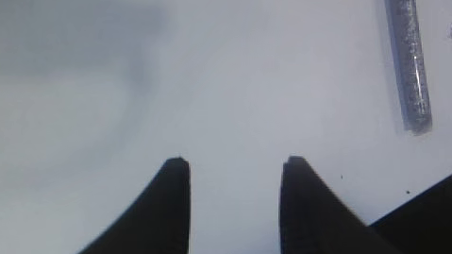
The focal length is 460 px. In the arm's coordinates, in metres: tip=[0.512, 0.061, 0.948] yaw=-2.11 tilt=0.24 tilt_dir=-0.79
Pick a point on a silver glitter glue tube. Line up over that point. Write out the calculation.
Silver glitter glue tube: at (402, 2)
Going straight down, the gripper lands at: (215, 79)
Error right in the image ~ 0.116 m
Error up in the image ~ 0.050 m
Image right, in the arm's axes = (cos(yaw), sin(yaw)) = (cos(-2.11), sin(-2.11)) = (-0.513, -0.858)
Image up, in the arm's axes = (-sin(yaw), cos(yaw)) = (0.858, -0.513)
Move = error right * image right + error up * image up = 0.116 * (-0.513, -0.858) + 0.050 * (0.858, -0.513) = (-0.017, -0.125) m
Target = tip + move = (0.512, 0.061) + (-0.017, -0.125) = (0.495, -0.064) m
Length of the move = sqrt((-0.017)**2 + (-0.125)**2) = 0.126 m
Lined up to begin with (within 0.02 m)? 0.126 >= 0.02, so no
